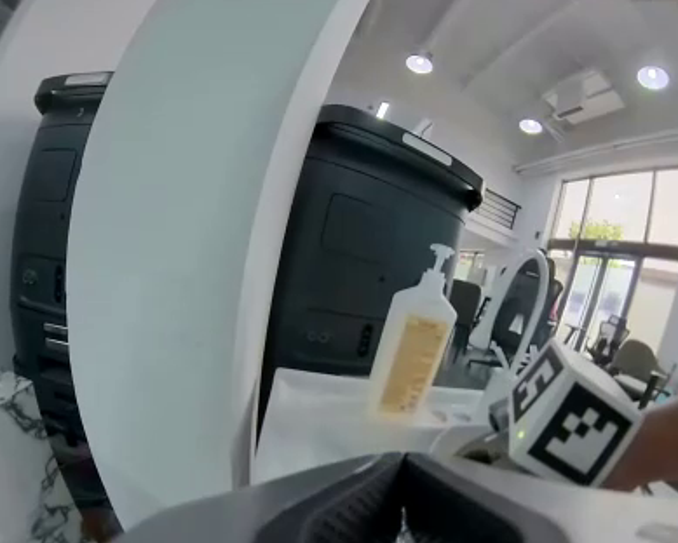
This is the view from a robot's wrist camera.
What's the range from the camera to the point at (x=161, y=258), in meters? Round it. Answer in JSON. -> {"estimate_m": 0.25}
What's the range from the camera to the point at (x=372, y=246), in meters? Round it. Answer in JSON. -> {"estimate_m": 0.60}
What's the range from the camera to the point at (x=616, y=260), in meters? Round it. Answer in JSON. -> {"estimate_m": 3.49}
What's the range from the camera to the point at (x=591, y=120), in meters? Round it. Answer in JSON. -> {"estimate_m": 3.79}
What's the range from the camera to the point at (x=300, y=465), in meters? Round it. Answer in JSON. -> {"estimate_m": 0.27}
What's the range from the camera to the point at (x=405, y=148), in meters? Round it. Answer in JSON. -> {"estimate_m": 0.55}
